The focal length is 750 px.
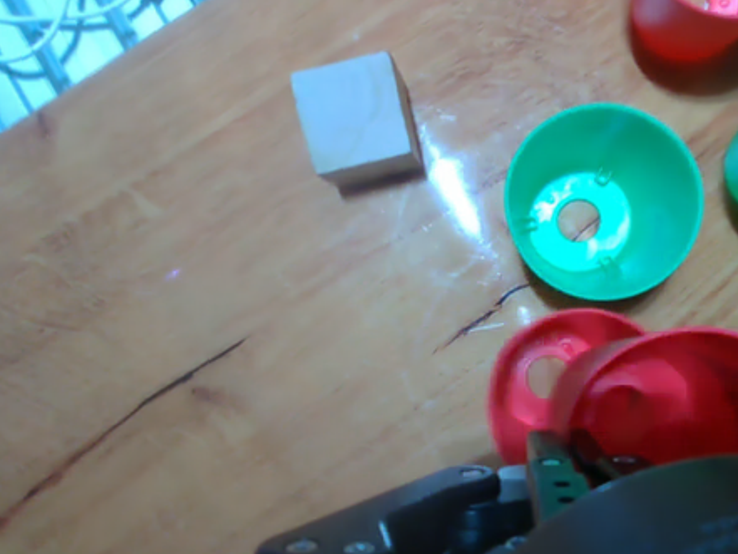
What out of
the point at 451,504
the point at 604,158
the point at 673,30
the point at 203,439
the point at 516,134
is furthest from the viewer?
the point at 203,439

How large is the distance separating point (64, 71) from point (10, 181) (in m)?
0.067

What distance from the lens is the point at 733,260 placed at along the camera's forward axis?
364 millimetres

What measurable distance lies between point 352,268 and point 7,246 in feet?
0.625

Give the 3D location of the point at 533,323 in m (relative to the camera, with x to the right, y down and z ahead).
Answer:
(0.078, 0.022, 0.353)

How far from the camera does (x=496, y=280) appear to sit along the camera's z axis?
1.263ft

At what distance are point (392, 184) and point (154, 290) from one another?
0.458 feet

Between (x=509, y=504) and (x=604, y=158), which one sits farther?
(x=604, y=158)

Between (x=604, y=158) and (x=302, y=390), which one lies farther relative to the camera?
(x=302, y=390)

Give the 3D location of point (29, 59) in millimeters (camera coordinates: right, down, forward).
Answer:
(-185, -119, 434)

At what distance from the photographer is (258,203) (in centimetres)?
40.8

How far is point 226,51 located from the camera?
0.413 m

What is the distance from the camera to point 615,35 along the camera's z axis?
37.7cm

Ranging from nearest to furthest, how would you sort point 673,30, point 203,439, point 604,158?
point 673,30 < point 604,158 < point 203,439

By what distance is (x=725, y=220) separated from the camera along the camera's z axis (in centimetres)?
36.5

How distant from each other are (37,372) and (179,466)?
0.093m

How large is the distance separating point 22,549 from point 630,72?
40.8cm

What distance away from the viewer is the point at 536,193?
0.375 meters

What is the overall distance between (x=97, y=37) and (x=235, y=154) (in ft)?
0.332

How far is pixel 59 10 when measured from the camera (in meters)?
0.420

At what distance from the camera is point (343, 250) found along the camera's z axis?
399mm

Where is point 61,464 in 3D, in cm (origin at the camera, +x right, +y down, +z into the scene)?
(-16.4, 10.1, 42.5)

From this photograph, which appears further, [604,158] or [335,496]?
[335,496]
